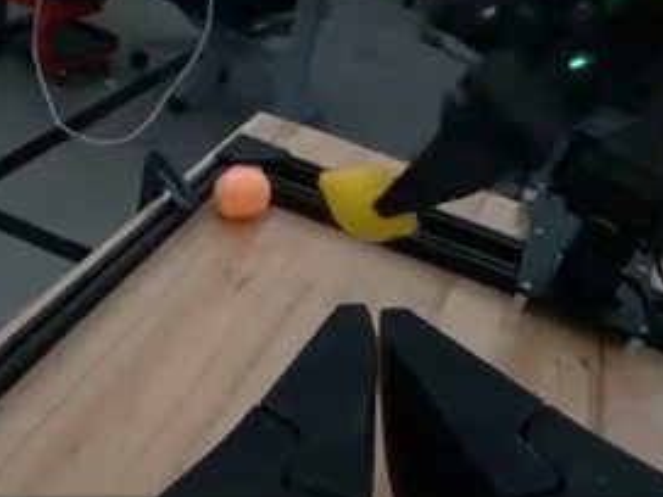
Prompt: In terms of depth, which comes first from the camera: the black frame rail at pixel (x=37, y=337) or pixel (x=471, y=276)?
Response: the black frame rail at pixel (x=37, y=337)

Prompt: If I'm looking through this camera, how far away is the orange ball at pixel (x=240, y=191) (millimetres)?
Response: 726 mm

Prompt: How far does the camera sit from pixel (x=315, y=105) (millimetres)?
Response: 2981 mm

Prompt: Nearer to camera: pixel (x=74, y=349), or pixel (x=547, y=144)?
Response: pixel (x=547, y=144)

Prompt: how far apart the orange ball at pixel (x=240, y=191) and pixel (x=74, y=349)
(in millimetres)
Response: 225 mm

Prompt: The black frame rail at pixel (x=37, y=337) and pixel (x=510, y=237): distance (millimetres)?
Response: 455 mm

